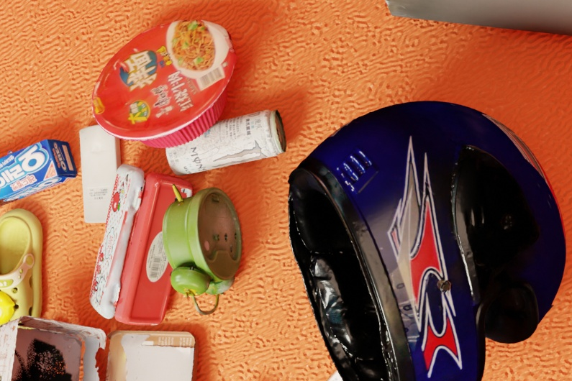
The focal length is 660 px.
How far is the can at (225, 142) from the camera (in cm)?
83.8
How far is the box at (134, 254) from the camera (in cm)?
87.6
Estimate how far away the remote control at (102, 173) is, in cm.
91.5
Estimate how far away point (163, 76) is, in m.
0.80
